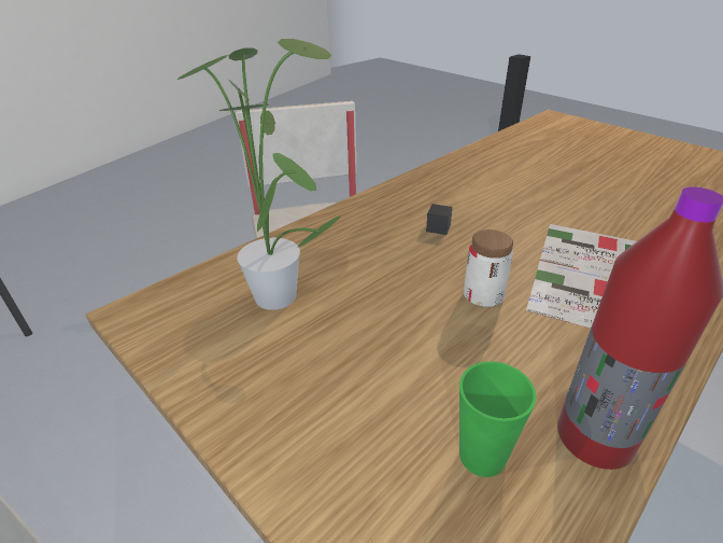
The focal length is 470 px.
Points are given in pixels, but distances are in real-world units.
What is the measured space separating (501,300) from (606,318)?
0.300 m

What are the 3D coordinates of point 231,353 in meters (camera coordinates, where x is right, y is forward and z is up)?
(-0.179, 0.661, -0.114)

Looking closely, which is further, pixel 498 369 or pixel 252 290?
pixel 252 290

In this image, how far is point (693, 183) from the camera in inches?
42.41

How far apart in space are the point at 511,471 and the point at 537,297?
321 millimetres

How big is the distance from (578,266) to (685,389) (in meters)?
0.280

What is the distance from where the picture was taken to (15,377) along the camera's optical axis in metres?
1.806

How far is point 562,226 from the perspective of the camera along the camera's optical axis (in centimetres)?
92.4

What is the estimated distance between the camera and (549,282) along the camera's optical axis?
77.5 centimetres

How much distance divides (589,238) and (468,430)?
1.914 feet

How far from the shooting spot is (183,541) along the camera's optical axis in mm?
1303

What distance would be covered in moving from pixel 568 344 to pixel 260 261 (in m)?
0.462

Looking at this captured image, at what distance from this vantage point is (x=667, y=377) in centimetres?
41.4

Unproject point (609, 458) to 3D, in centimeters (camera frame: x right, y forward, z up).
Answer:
(26.7, 48.9, -20.1)

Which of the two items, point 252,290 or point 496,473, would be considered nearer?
point 496,473

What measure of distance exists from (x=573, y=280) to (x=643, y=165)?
0.608 m

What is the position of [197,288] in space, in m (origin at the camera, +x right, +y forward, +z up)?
(-0.268, 0.784, -0.028)

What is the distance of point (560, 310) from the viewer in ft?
2.349

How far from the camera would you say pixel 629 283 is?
389 millimetres

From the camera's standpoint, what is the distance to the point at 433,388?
0.600 meters
